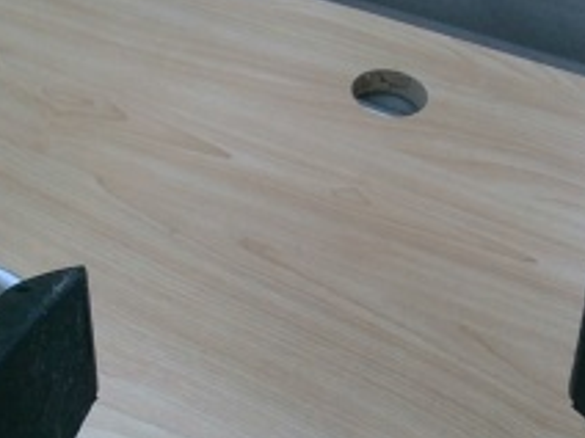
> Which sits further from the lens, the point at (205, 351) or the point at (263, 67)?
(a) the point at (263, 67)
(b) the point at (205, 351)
(a)
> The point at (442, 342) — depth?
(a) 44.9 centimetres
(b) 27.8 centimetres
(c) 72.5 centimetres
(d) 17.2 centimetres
(b)
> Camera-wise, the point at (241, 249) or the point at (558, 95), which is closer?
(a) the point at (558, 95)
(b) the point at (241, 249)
(b)
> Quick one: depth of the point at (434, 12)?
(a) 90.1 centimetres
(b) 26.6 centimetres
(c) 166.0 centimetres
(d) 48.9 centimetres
(c)
